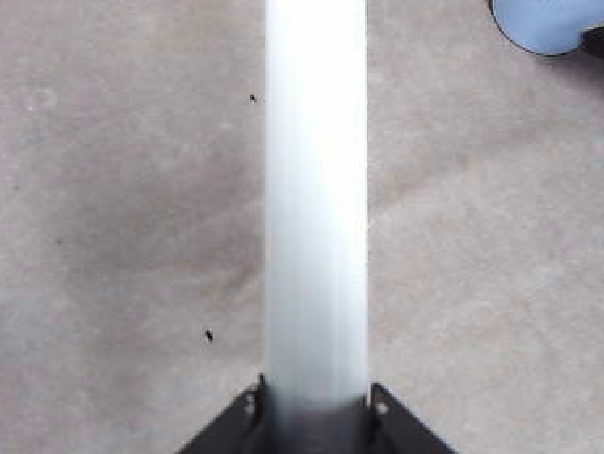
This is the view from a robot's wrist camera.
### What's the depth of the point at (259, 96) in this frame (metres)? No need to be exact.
Depth: 0.36m.

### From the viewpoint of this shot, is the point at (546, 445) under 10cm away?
No.

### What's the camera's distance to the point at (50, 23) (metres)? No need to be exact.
0.37m or so.

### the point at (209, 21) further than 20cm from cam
Yes.

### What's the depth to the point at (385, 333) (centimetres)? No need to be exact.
Around 33cm.

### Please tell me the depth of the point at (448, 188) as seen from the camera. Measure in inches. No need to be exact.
Maybe 14in.

